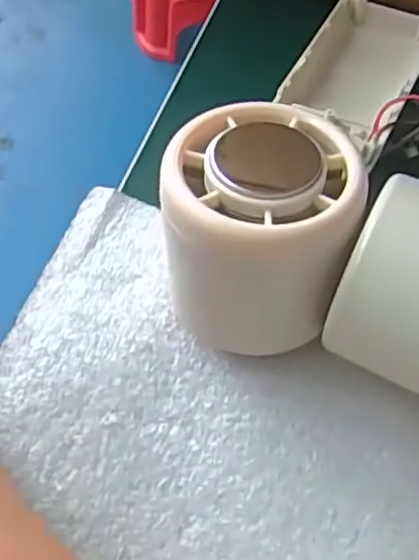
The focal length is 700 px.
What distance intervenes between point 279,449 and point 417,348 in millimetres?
51

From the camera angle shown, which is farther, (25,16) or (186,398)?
(25,16)

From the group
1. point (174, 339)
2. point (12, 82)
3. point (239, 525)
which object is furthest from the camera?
point (12, 82)

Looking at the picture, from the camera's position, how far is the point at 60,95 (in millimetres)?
1218

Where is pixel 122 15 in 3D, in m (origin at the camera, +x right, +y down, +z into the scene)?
(-0.155, -0.471, 1.236)

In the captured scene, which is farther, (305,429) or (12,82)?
(12,82)

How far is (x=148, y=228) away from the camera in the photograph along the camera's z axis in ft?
0.798

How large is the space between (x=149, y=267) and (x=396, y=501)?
0.105 metres

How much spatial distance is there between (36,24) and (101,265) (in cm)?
114.7

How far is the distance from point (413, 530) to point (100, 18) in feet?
4.098

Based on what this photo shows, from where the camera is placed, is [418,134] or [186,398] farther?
[418,134]

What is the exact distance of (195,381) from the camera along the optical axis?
0.217m

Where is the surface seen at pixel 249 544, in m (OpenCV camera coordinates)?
(0.011, 0.072, 0.197)

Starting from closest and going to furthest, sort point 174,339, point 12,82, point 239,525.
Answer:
point 239,525 < point 174,339 < point 12,82

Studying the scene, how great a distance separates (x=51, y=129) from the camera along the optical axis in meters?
1.175

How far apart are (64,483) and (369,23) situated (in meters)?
0.212

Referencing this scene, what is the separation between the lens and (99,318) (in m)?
0.226

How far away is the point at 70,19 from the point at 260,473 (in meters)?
1.251

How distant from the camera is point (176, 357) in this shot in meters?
0.219

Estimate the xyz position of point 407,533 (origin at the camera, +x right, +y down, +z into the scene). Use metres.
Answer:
(0.054, 0.069, 0.195)

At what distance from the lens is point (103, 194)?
247mm

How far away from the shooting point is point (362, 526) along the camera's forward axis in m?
0.196

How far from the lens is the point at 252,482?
0.203 meters
